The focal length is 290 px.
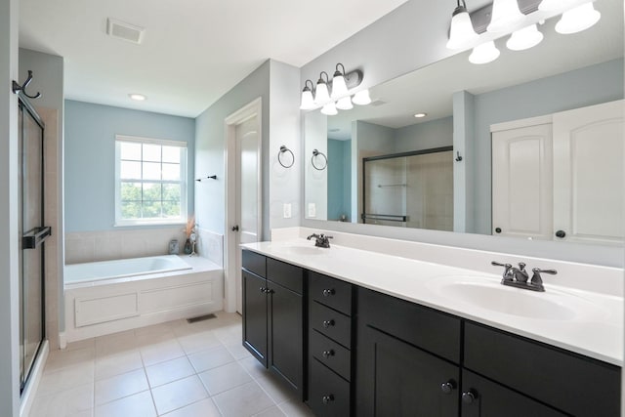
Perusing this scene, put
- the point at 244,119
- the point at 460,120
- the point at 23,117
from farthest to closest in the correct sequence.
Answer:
the point at 244,119, the point at 23,117, the point at 460,120

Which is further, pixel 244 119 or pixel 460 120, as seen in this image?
pixel 244 119

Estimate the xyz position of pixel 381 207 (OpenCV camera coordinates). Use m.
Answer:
(0.46, -0.01, 1.95)

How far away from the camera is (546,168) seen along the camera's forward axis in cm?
121

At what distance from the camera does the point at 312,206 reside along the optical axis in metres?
2.52

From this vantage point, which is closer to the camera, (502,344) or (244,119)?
(502,344)

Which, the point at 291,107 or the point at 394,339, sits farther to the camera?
the point at 291,107

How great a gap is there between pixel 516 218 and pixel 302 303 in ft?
3.68

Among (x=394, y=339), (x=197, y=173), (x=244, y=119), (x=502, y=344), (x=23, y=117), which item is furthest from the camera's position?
(x=197, y=173)

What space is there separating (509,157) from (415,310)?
2.72 feet

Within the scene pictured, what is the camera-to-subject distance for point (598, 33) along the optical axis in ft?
3.66

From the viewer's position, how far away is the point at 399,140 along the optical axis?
180cm

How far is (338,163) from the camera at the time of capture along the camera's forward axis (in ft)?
7.43

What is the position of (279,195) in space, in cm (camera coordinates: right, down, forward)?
(-28, -11, 250)

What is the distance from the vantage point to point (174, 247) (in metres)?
3.99

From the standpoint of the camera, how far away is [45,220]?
2422 mm

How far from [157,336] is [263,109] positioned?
2239 millimetres

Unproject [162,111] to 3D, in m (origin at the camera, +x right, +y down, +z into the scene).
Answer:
(-1.98, -1.28, 3.90)

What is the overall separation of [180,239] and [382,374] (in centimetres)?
361

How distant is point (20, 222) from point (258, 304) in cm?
149

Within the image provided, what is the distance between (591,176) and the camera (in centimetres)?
110

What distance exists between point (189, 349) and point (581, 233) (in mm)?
2659

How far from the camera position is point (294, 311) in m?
1.68
